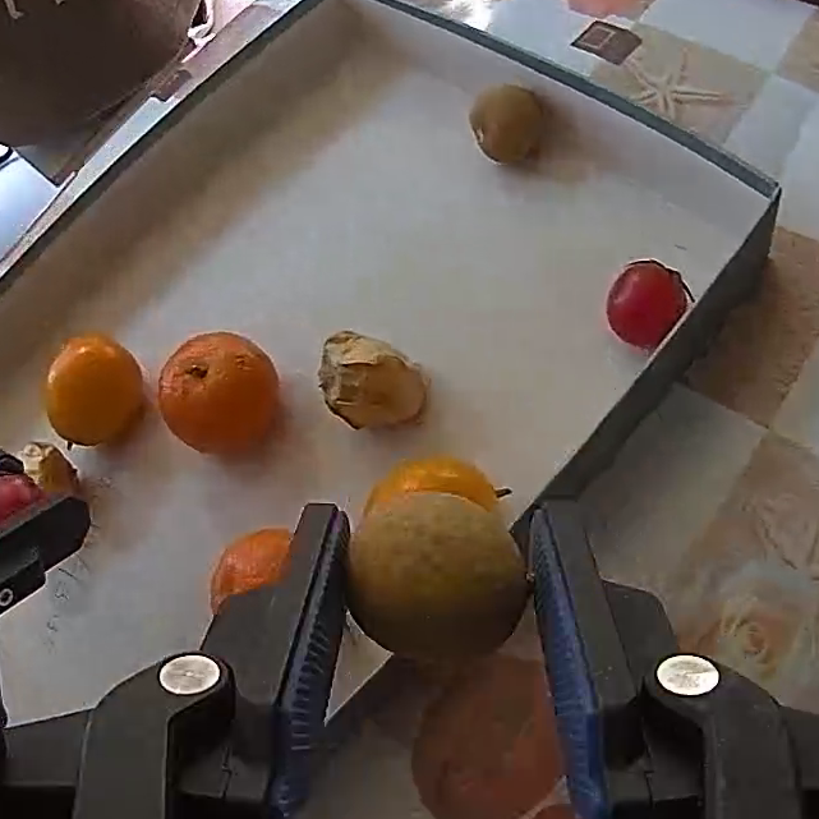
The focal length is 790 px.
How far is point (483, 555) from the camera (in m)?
0.10
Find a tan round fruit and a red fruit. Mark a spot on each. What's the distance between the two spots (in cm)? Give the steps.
Tan round fruit: at (435, 570), depth ~ 10.3 cm
Red fruit: at (648, 299), depth ~ 21.9 cm
Difference in the image plane ~ 7.2 cm
Depth difference = 21.9 - 10.3 = 11.6 cm
Total distance = sqrt(difference in the image plane**2 + depth difference**2) = sqrt(7.2**2 + 11.6**2) = 13.7 cm
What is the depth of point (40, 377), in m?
0.28
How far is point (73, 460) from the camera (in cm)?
26.0
